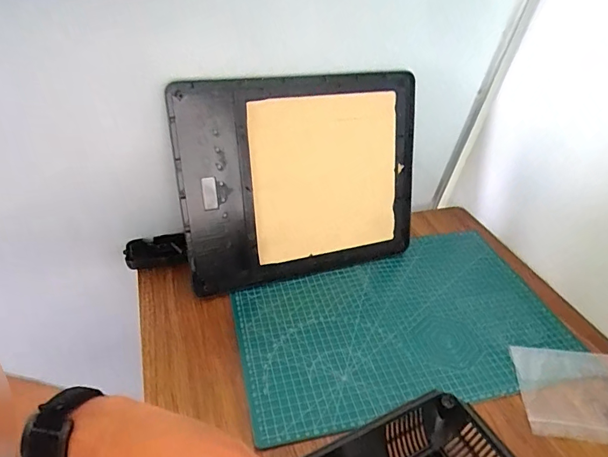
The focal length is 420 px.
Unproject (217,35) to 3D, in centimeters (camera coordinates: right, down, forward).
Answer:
(-8.1, -18.0, 39.5)

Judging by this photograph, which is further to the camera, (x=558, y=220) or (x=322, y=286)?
(x=558, y=220)

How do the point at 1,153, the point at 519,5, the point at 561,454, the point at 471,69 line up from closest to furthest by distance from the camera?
the point at 561,454
the point at 1,153
the point at 519,5
the point at 471,69

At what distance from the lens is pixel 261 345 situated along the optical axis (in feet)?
1.743

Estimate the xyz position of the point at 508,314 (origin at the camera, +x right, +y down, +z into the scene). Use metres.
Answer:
(0.293, 0.124, 0.605)

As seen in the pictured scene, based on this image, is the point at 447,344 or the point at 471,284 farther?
the point at 471,284

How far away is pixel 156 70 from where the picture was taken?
48.0 centimetres

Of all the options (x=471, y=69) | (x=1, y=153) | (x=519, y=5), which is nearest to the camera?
(x=1, y=153)

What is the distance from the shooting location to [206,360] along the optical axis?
510 millimetres

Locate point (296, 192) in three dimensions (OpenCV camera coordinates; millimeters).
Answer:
(-10, -51, 600)

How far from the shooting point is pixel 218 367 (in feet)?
1.660

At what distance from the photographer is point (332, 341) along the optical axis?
54.2cm

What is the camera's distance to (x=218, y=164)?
548 millimetres

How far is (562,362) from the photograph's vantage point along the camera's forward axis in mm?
534

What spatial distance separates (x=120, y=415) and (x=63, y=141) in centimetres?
31.1

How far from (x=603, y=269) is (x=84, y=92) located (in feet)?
2.283

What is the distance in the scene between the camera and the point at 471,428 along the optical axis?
0.420 metres

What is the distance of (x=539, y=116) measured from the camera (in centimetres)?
68.8

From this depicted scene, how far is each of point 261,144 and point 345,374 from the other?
30.3 centimetres

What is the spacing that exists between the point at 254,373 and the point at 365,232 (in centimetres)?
28.1

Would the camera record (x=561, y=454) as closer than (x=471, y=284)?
Yes

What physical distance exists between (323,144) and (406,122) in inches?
5.19

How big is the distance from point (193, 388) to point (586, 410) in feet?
1.481
